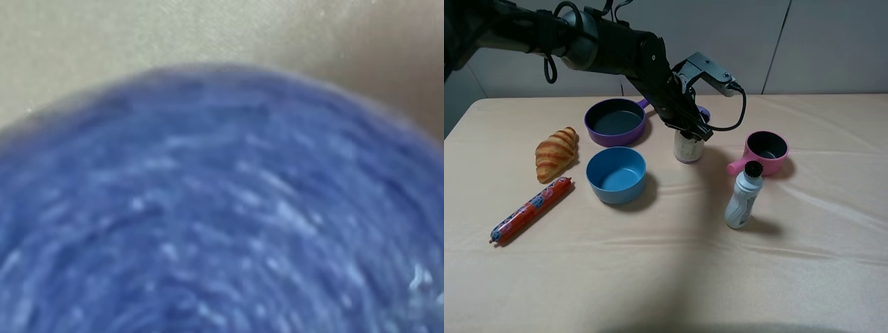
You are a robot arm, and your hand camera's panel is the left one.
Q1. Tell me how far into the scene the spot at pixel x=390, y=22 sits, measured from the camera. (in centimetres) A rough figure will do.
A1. 21

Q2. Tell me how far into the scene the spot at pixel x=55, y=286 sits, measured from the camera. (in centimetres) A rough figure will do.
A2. 8

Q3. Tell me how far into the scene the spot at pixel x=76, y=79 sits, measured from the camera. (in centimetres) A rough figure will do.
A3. 21

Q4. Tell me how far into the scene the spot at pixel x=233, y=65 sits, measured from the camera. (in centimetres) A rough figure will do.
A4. 21

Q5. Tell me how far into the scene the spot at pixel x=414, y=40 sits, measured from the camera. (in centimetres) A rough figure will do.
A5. 21

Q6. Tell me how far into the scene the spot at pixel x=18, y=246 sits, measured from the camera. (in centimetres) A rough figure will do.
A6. 8

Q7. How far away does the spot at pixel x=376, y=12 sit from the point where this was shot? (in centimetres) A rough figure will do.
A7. 21

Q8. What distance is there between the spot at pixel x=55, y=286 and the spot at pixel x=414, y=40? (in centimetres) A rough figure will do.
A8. 14

